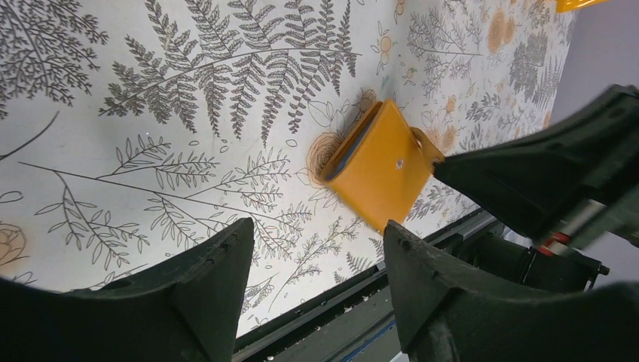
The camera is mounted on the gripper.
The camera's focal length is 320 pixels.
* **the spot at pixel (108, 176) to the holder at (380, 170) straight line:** 0.173 meters
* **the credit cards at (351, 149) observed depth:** 0.229 meters
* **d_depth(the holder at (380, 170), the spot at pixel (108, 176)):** 0.107 meters
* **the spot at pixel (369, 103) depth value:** 0.246 meters
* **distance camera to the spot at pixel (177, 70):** 0.146 meters
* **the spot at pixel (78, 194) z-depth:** 0.132 meters
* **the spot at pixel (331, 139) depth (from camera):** 0.227 meters
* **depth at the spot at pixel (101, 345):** 0.052 meters
